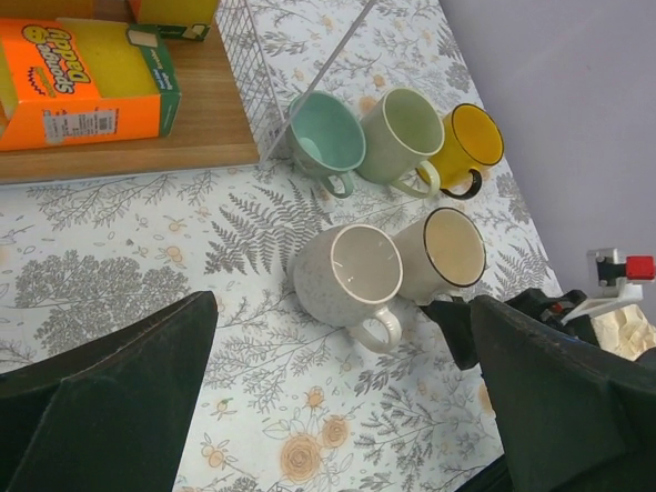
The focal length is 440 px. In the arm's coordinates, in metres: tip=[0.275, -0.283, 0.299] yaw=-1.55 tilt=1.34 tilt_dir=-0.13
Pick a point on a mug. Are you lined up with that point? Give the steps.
Mug: at (349, 267)
Going straight down, the gripper lands at: (172, 386)
Offset right in the picture ~ 0.149 m
Offset up in the picture ~ 0.125 m
Picture right, in the arm's axes = (cos(yaw), sin(yaw)) = (cos(-1.55), sin(-1.55)) = (0.021, -1.000)
Picture up, in the arm's axes = (-sin(yaw), cos(yaw)) = (1.000, 0.021)
Move = offset right * picture right + offset up * picture up = 0.149 * (0.021, -1.000) + 0.125 * (1.000, 0.021) = (0.128, -0.146) m
Target = tip + move = (0.275, -0.283) + (0.128, -0.146) = (0.403, -0.429) m
Length of the move = sqrt(0.128**2 + (-0.146)**2) = 0.194 m
Lined up (within 0.02 m)? 0.194 >= 0.02, so no
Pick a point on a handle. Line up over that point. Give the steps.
Handle: at (383, 314)
Going straight down, the gripper lands at: (172, 386)
Offset right in the picture ~ 0.159 m
Offset up in the picture ~ 0.066 m
Picture right, in the arm's axes = (cos(yaw), sin(yaw)) = (cos(-1.55), sin(-1.55)) = (0.021, -1.000)
Picture up, in the arm's axes = (-sin(yaw), cos(yaw)) = (1.000, 0.021)
Move = offset right * picture right + offset up * picture up = 0.159 * (0.021, -1.000) + 0.066 * (1.000, 0.021) = (0.069, -0.158) m
Target = tip + move = (0.275, -0.283) + (0.069, -0.158) = (0.344, -0.441) m
Length of the move = sqrt(0.069**2 + (-0.158)**2) = 0.172 m
Lined up before moving (within 0.02 m)? 0.172 >= 0.02, so no
